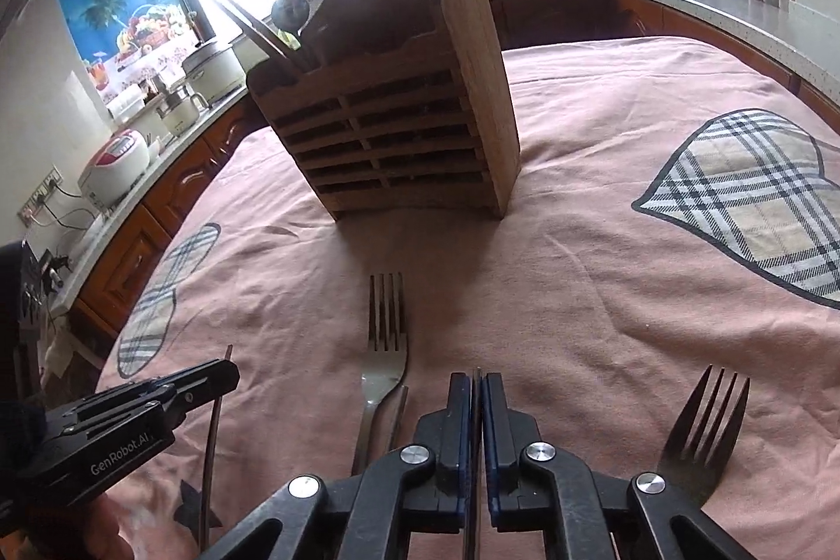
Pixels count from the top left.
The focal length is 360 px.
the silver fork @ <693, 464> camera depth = 10 centimetres.
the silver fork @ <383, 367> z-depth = 17 centimetres.
